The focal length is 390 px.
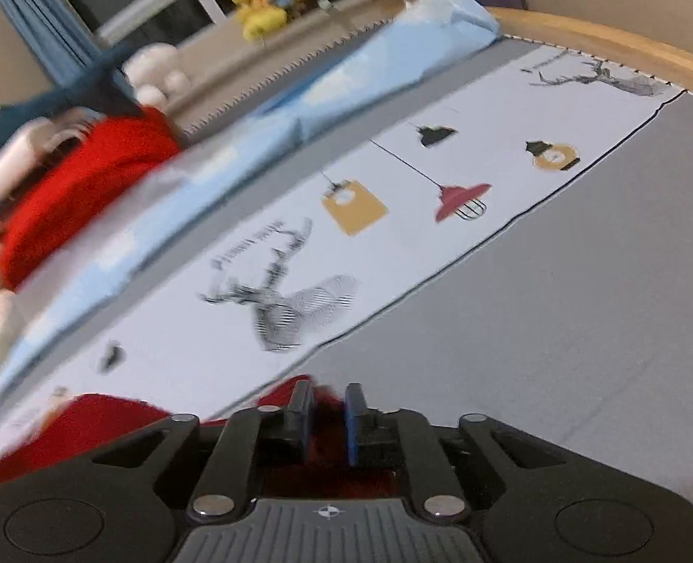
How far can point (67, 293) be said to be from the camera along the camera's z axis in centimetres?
76.9

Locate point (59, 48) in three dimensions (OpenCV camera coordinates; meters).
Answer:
(-1.320, -1.119, 1.220)

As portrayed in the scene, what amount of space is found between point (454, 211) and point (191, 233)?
0.49m

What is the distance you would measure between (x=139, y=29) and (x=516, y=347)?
2.26 metres

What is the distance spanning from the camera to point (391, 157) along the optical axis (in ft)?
1.80

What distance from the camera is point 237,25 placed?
5.417ft

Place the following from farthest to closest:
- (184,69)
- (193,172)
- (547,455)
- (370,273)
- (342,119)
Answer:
(184,69), (193,172), (342,119), (370,273), (547,455)

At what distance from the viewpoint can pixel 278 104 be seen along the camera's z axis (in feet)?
2.97

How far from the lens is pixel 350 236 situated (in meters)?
0.47

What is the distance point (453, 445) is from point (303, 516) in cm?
4.2

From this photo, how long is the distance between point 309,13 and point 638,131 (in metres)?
1.19

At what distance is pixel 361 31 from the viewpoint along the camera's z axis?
46.58 inches

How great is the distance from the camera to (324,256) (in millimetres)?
467

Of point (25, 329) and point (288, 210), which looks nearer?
point (288, 210)

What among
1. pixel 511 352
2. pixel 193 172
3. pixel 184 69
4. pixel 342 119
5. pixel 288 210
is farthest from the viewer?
pixel 184 69

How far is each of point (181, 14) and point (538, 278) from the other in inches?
86.46

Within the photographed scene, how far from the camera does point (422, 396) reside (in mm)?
299

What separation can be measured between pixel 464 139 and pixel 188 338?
462mm

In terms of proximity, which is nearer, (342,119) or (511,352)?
(511,352)

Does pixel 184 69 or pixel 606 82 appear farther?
pixel 184 69

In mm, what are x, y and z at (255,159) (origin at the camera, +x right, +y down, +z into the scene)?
(-171, -232, 708)

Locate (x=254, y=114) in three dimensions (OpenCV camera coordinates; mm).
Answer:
(-234, -434, 934)

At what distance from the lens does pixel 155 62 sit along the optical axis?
3.608ft
